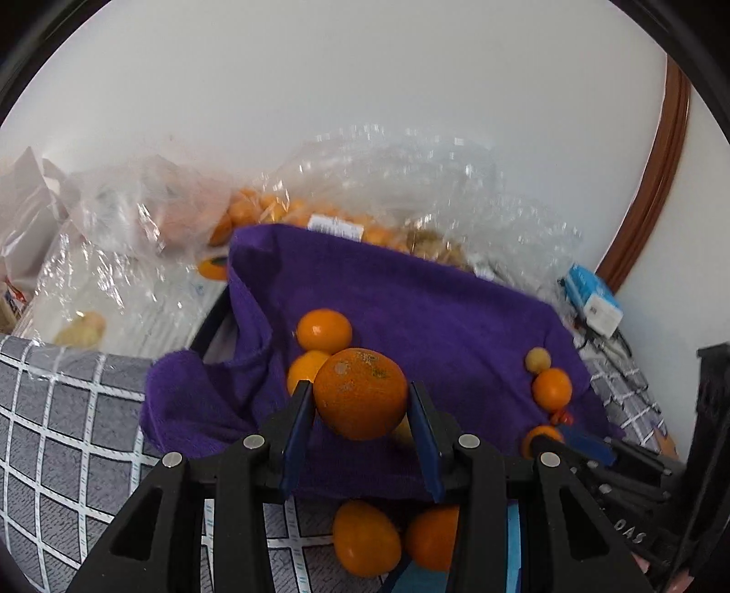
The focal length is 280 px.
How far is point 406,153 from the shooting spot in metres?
0.29

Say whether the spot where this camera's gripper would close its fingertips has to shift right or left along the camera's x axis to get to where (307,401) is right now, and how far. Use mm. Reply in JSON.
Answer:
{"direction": "left", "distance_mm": 20}

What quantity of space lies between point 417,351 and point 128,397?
0.20 metres

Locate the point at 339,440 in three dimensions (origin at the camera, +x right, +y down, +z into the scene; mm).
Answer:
(-12, 69, 146)

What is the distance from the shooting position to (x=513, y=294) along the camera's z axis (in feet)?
0.90

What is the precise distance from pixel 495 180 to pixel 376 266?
0.25 meters

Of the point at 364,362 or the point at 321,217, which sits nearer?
the point at 364,362

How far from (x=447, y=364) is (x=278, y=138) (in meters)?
0.32

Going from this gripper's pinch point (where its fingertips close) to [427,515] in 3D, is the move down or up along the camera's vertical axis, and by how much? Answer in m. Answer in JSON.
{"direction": "down", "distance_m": 0.058}

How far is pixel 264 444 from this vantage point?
73 mm

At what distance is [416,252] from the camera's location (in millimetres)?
299

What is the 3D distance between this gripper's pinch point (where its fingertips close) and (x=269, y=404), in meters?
0.06

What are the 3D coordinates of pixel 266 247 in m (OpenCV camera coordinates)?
(-0.077, -0.056, 0.215)

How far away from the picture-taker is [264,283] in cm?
20.4

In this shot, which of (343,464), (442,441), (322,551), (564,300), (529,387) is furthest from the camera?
(564,300)

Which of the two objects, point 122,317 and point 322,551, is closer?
point 322,551

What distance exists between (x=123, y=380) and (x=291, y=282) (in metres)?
0.15

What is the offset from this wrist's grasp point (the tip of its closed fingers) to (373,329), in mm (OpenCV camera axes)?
(10, -24, 87)

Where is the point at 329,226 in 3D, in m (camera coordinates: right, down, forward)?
(-0.031, -0.089, 0.268)

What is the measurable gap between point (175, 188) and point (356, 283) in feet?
0.65

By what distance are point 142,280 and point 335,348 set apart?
0.518 ft

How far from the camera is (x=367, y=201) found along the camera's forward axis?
30.3 cm

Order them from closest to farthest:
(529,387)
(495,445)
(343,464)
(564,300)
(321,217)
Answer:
(343,464)
(495,445)
(529,387)
(321,217)
(564,300)

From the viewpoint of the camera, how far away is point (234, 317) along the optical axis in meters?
0.17

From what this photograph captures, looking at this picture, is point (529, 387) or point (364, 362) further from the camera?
point (529, 387)

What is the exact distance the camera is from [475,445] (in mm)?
71

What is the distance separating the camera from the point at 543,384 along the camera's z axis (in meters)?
0.20
